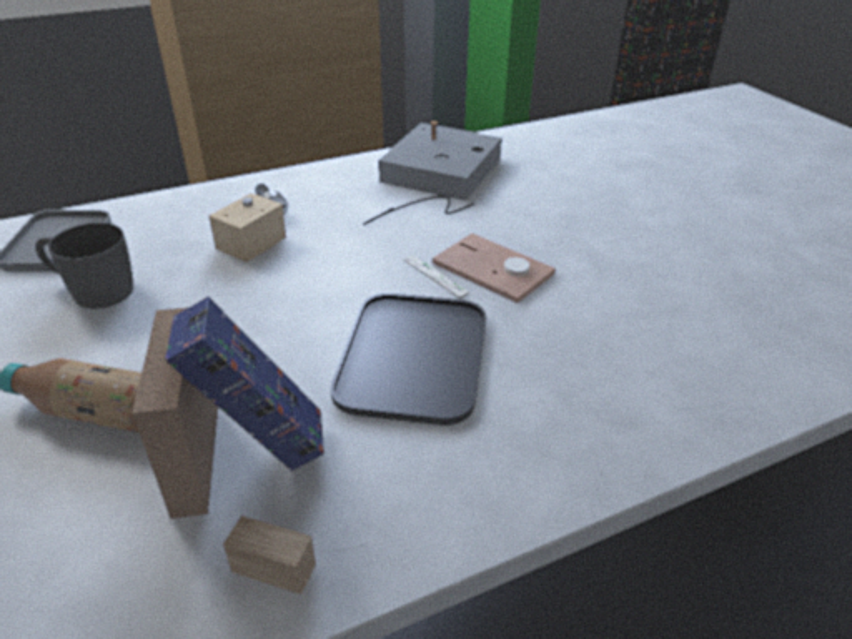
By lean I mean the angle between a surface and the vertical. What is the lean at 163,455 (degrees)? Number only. 0
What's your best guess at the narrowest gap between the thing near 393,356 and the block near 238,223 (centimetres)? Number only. 18.5
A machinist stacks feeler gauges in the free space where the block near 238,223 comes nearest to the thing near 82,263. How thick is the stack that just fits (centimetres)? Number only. 10.8
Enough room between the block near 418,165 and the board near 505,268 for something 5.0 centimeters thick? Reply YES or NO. YES.
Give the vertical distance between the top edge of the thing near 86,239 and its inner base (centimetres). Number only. 6.8
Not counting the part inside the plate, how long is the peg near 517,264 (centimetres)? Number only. 0.8
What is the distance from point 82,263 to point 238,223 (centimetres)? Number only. 18.7
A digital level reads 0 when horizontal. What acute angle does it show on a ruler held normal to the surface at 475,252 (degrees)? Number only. 89
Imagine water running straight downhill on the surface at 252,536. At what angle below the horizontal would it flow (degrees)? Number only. 0
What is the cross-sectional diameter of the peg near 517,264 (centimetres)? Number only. 3.1
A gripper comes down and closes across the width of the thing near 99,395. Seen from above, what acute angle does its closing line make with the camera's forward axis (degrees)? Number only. 13
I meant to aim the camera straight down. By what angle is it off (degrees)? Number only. 52
